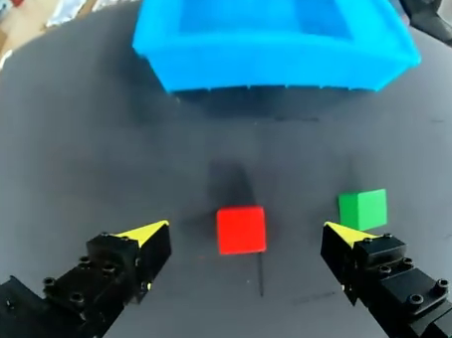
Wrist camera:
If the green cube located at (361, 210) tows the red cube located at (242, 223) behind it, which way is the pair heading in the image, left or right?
Right.
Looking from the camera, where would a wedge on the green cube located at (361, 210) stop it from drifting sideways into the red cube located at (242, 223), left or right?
Left.
